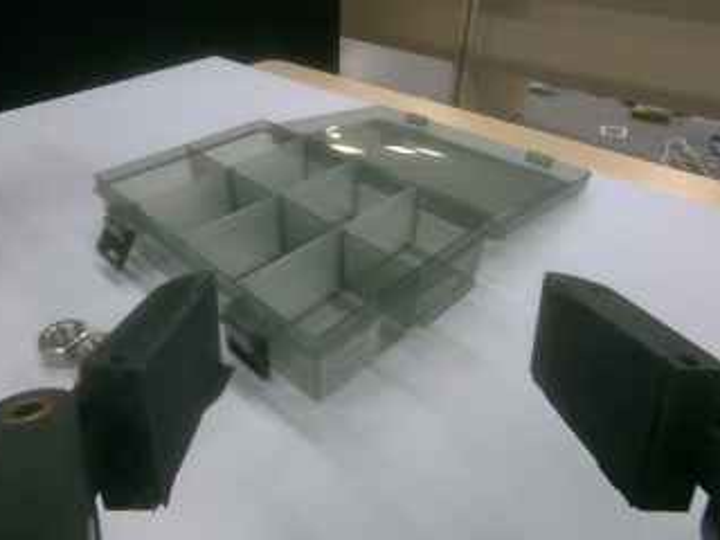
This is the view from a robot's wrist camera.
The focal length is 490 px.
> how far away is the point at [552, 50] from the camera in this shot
1.534 m
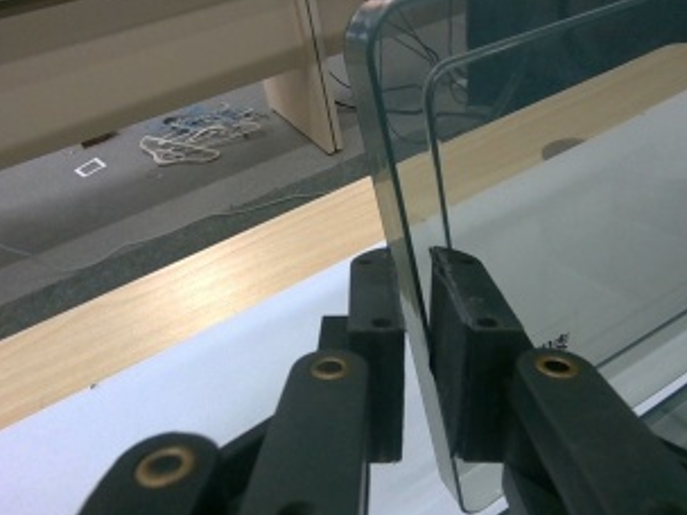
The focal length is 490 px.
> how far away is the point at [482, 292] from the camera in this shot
0.084 m
